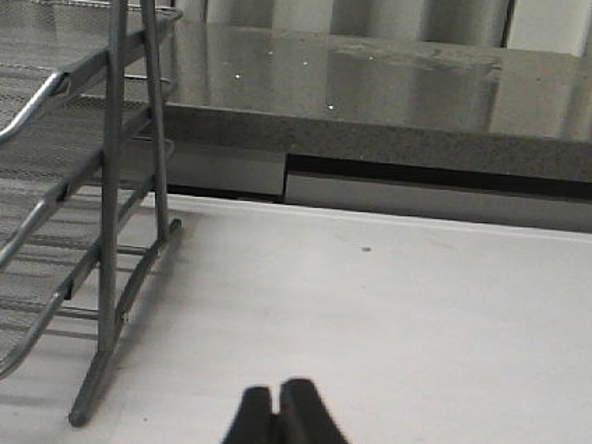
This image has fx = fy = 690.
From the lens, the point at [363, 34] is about 127.7 cm away.
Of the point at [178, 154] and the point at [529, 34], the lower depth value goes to the point at [178, 154].
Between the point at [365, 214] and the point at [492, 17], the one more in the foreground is the point at [365, 214].
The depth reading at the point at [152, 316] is 49.2 cm.
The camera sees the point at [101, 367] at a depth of 41.2 cm.
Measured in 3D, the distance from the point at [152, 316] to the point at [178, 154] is 24.6 cm.
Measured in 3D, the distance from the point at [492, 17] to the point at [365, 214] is 64.4 cm.
